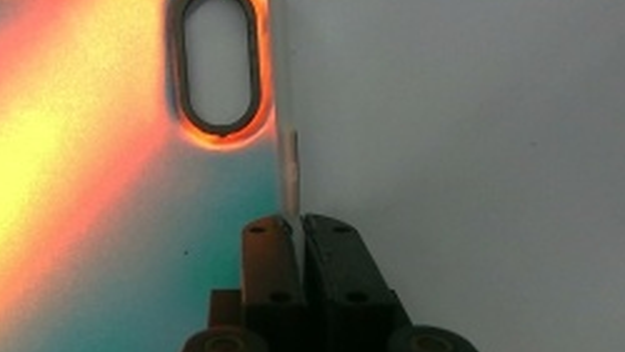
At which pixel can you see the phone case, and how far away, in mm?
[83,200], 108 mm

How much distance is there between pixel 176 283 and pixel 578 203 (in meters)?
0.090

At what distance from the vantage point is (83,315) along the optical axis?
0.361 feet

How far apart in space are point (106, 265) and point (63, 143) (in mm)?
27

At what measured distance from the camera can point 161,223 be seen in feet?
0.332

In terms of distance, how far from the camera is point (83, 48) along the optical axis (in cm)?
10.9

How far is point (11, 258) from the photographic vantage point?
0.107 metres

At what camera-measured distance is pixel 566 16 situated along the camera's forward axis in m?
0.126

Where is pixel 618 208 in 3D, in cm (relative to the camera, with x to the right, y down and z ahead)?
(6.8, 0.8, 12.8)

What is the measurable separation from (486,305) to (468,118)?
0.136 feet

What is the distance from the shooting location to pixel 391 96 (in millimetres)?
121

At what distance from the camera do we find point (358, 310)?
72 mm

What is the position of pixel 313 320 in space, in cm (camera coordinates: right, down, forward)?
(0.0, 2.2, 8.1)

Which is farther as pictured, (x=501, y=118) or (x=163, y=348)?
(x=501, y=118)

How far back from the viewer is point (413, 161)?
0.398 feet
